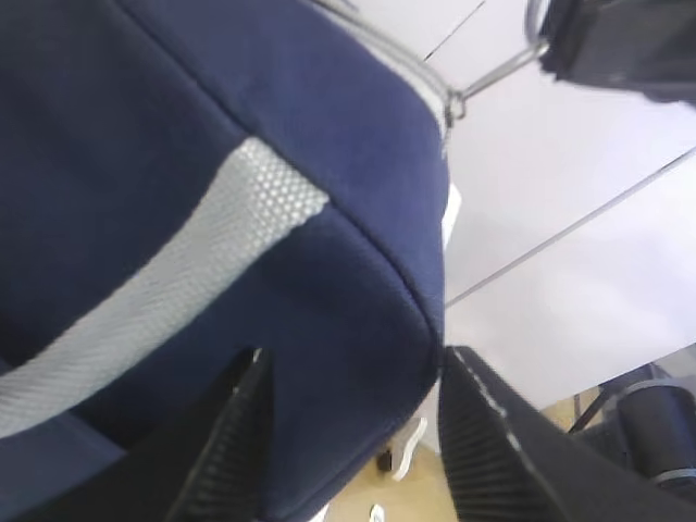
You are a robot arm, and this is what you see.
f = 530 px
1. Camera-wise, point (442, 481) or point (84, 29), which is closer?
Point (84, 29).
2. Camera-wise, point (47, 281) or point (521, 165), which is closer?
Point (47, 281).
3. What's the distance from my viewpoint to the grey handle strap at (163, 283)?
4.7 inches.
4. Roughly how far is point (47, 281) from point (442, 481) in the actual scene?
68.6 inches.
